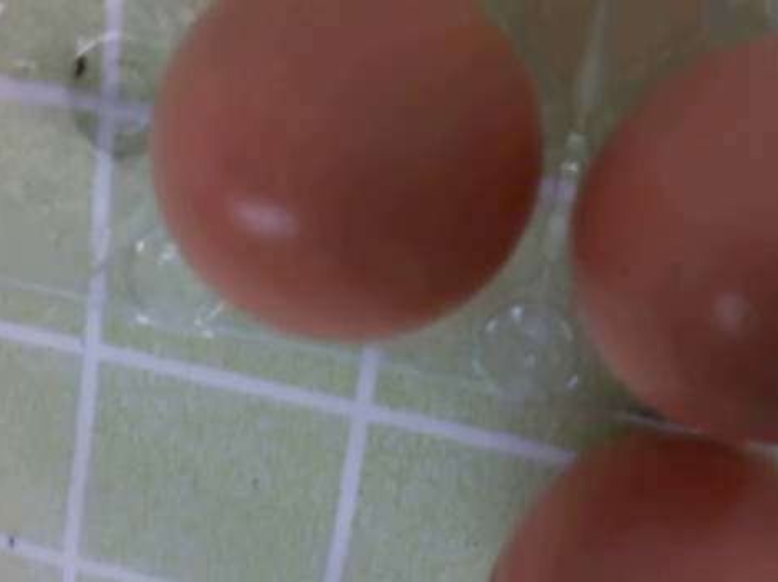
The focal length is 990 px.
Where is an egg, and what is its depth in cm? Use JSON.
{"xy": [735, 230], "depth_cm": 10.2}
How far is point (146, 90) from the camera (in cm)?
15.2
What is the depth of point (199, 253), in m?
0.108
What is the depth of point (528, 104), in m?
0.109
